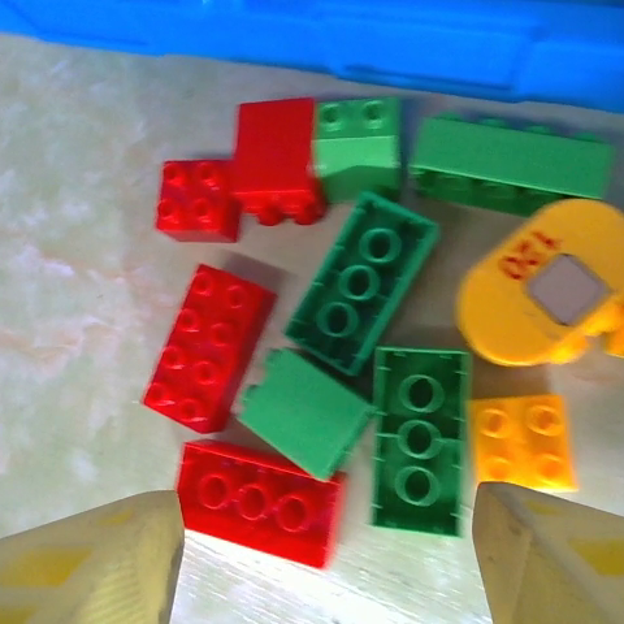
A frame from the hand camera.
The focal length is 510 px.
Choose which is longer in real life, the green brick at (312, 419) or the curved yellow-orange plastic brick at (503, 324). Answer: the curved yellow-orange plastic brick
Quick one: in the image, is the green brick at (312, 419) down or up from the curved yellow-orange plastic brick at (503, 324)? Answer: down
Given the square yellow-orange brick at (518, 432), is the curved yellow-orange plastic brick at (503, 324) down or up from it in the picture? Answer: up
